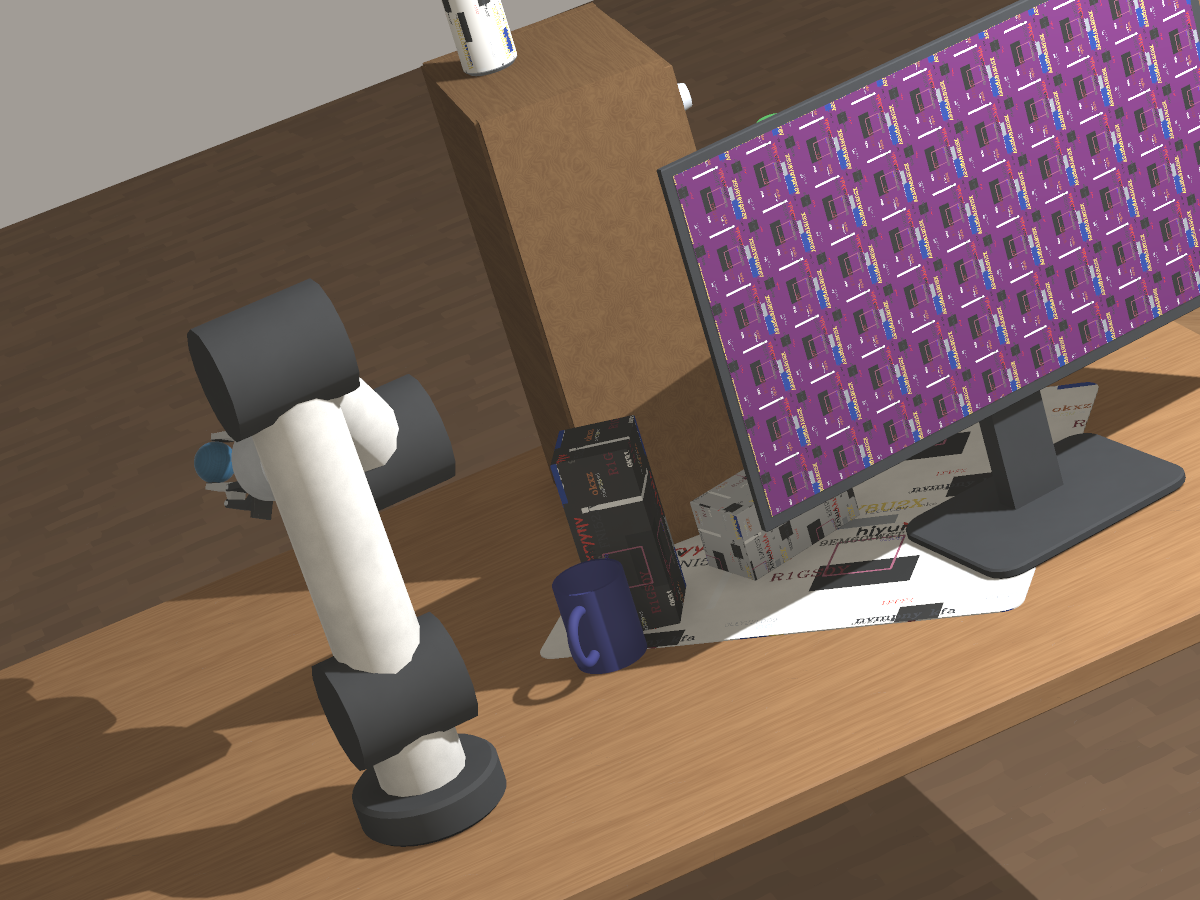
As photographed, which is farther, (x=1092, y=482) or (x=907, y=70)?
(x=1092, y=482)

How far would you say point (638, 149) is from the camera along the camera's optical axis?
3.006 meters

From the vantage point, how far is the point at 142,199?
23.911 feet

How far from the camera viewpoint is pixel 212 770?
9.826 feet

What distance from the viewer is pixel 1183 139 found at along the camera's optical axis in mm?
2967

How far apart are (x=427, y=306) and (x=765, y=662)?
334.7 centimetres

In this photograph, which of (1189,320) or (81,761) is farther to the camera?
(1189,320)

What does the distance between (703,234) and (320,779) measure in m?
0.603

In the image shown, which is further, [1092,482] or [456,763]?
[1092,482]

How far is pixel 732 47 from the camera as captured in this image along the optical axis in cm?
707.8

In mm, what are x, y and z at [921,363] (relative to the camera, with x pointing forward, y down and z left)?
(2887, -76, -282)

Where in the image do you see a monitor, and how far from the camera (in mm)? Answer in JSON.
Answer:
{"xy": [955, 267], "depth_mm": 2880}

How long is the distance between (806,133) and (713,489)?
42.6cm

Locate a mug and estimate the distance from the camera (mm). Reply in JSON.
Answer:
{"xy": [599, 616], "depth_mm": 2924}

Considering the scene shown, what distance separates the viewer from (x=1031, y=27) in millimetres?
2859

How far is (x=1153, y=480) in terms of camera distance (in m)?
2.964

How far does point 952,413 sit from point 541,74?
49.9 centimetres

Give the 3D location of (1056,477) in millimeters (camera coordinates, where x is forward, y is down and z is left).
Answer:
(3001, 25, -416)

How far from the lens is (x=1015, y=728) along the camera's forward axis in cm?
417.8
